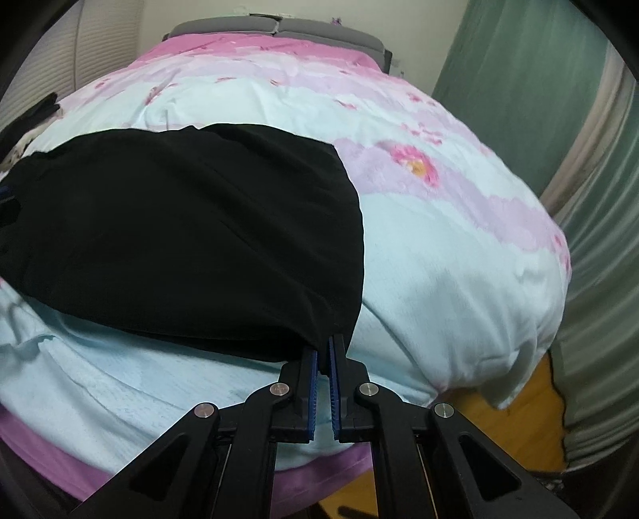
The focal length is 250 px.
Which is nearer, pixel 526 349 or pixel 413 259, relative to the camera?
pixel 413 259

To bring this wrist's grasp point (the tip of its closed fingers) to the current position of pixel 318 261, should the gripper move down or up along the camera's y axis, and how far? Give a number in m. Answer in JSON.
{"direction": "up", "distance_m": 0.044}

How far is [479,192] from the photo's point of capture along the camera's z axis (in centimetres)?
32.2

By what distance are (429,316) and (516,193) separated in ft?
1.395

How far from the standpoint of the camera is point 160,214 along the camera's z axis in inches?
5.08

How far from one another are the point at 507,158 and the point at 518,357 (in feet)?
5.000

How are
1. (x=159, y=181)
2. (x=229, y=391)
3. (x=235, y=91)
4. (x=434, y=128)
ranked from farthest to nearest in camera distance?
(x=434, y=128)
(x=235, y=91)
(x=159, y=181)
(x=229, y=391)

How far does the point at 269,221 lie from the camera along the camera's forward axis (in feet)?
0.478

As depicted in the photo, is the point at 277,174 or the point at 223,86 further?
the point at 223,86

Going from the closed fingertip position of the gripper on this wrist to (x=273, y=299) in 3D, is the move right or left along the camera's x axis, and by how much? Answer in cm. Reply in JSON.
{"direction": "left", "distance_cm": 2.5}

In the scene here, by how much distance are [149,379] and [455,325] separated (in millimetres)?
213

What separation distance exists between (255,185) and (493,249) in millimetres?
263

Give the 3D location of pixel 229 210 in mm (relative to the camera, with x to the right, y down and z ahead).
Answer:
(-60, -41, 146)

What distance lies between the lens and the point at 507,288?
20.7cm

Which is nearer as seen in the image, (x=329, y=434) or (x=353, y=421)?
(x=353, y=421)

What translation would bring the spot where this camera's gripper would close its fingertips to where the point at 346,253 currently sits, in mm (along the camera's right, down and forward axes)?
(14, -50, 26)

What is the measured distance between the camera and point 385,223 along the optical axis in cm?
19.4

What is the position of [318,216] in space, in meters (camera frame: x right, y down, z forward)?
(-0.003, -0.040, 0.168)

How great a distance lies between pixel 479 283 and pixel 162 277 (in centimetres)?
24.1

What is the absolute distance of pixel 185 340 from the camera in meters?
0.113

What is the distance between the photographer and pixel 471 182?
328mm

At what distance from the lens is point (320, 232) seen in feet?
0.520

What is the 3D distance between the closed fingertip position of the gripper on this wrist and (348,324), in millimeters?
16

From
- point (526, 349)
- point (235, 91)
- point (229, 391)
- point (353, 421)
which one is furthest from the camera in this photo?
point (235, 91)

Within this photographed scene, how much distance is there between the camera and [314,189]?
7.29 inches

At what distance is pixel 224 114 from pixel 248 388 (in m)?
0.355

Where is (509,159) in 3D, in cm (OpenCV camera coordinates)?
(118.4, -73.2, 109.4)
